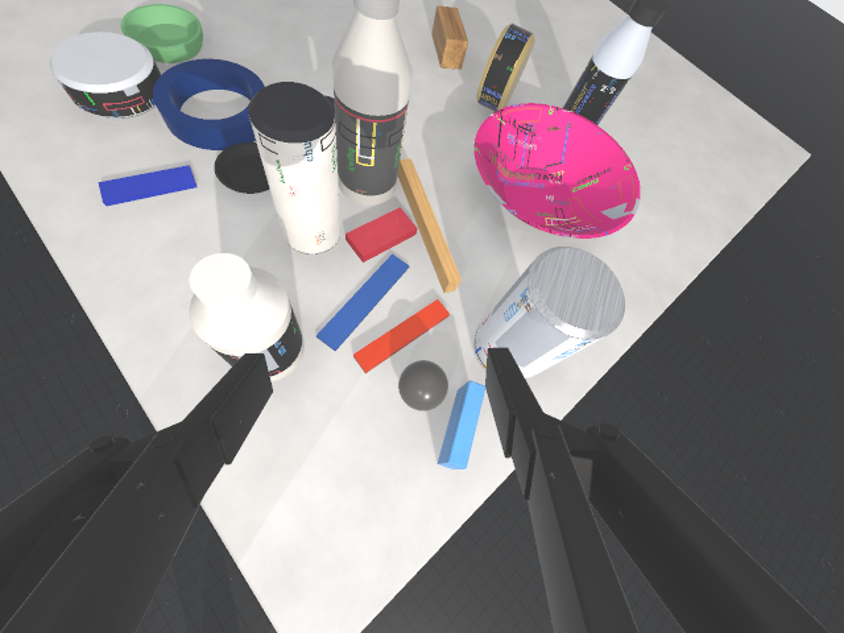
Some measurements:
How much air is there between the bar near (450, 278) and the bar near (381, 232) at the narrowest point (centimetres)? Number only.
0.5
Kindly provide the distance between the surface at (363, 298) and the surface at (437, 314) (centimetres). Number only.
6.8
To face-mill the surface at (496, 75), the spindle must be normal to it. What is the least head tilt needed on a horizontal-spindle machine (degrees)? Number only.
19
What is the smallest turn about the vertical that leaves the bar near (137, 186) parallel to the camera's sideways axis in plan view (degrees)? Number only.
26
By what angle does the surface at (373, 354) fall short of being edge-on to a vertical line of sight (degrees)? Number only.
89
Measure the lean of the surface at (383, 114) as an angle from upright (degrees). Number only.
0
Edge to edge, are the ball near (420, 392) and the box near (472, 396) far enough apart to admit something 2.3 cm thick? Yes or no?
No.
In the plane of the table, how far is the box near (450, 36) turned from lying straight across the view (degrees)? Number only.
81
